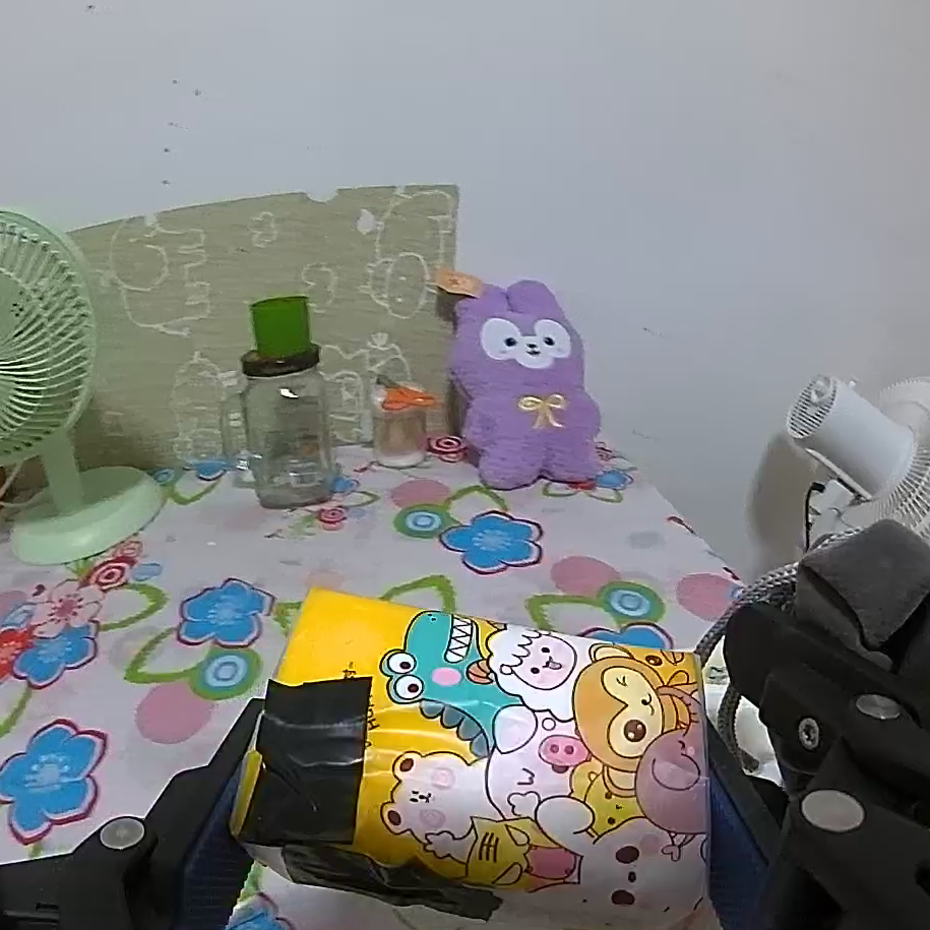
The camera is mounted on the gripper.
Would you be wrong to say the jar is in neither the centre nor the right of the picture? Answer: No.
With x increasing to the right across the image, is the x-coordinate of the tissue pack less than that of the jar? Answer: No.
To get the tissue pack sharp after focusing on the jar, would the focus have to move farther out? Answer: No.
Would a stick that only spans the distance from the camera to the jar be long enough to touch the tissue pack from the camera? Answer: Yes.
A scan reads the image's pixels row by row starting from the bottom. Which does it reach first, the tissue pack or the purple bunny plush? Answer: The tissue pack.
